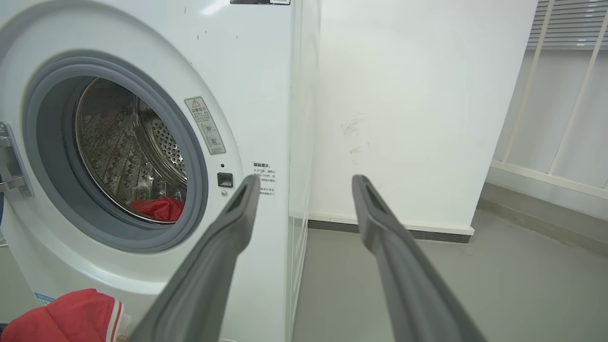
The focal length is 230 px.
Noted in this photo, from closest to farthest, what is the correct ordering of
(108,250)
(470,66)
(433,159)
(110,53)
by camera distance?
(110,53)
(108,250)
(470,66)
(433,159)

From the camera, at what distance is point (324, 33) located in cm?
79.4

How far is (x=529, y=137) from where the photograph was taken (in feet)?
3.893

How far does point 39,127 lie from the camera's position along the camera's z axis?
37.6 centimetres

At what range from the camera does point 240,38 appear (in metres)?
0.267

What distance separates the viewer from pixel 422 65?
79.5 centimetres

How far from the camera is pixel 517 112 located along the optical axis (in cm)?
119.6

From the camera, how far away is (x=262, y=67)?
0.274m

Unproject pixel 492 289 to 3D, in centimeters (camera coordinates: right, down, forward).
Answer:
(63.9, 40.8, 76.2)

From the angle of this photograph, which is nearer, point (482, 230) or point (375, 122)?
point (375, 122)

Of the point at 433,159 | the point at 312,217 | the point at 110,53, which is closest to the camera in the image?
the point at 110,53

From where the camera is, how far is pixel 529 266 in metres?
0.858

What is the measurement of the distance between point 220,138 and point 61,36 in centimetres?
26.3

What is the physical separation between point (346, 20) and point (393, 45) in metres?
0.181

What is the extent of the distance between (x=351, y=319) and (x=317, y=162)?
0.552m

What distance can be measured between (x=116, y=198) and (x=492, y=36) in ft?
3.830

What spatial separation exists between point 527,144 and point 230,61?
5.170ft

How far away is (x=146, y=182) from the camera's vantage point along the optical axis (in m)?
0.735

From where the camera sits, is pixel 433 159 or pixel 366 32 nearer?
pixel 366 32

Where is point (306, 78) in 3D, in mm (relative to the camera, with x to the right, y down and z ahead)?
(6, -156, 407)

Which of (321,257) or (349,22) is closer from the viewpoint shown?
(349,22)

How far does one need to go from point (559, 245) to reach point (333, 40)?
1.290m

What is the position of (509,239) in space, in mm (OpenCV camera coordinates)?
(920, 320, 1011)
